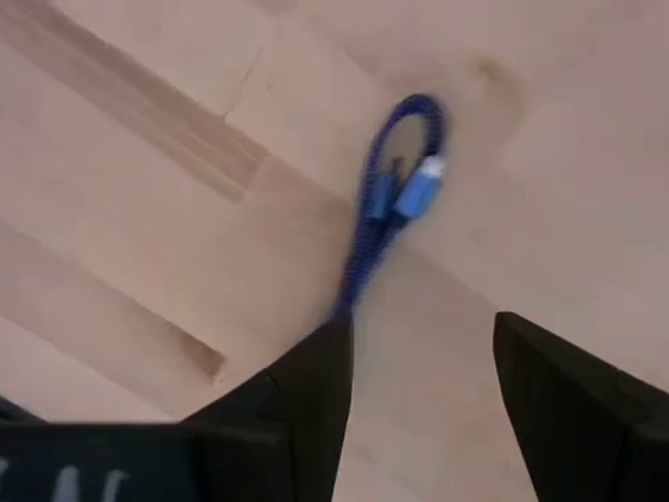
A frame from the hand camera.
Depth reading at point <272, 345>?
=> Around 0.216 metres.
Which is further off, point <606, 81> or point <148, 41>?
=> Point <148, 41>.
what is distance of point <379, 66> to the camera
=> Around 0.172 metres.
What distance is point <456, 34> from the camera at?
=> Around 0.163 metres.
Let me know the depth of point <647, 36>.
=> Around 0.152 metres.
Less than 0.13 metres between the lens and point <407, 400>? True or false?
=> False.
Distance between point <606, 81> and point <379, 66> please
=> Around 0.085 metres.
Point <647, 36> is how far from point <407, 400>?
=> Around 0.179 metres.
